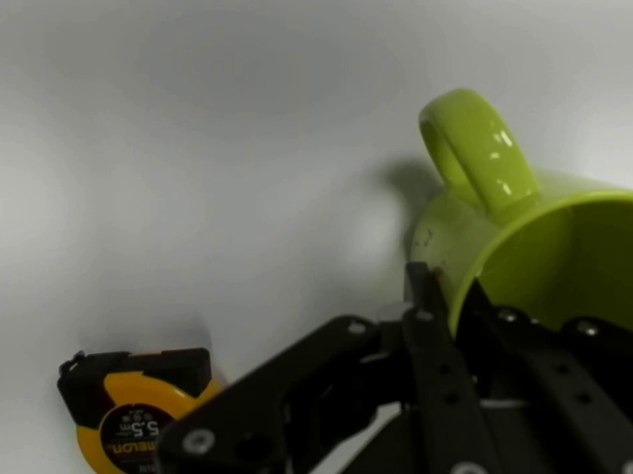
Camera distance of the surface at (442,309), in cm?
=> 13.2 centimetres
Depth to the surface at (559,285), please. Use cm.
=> 21.0 centimetres
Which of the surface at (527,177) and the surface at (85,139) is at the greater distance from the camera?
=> the surface at (85,139)
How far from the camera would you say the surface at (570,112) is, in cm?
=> 20.5 centimetres
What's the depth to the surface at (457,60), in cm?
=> 20.5 centimetres
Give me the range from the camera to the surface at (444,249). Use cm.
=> 15.8 centimetres
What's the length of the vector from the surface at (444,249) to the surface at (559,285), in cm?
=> 8.6 centimetres
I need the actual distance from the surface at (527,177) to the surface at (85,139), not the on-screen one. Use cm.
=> 19.4 centimetres
